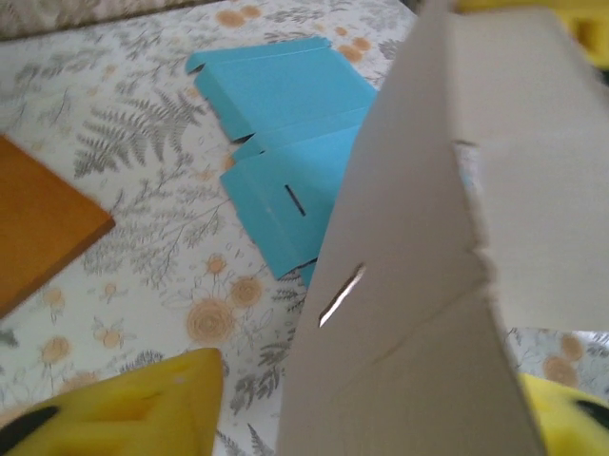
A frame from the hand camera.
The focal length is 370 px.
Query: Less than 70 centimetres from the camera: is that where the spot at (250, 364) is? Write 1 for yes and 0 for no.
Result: 1
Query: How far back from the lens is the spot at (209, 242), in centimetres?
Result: 35.7 centimetres
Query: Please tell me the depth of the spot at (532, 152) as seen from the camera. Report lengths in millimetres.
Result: 70 millimetres
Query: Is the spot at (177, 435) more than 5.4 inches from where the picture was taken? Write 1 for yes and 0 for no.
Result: 0
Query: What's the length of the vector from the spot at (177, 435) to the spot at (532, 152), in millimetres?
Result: 84 millimetres
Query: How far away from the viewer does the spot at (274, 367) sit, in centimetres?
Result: 31.6 centimetres
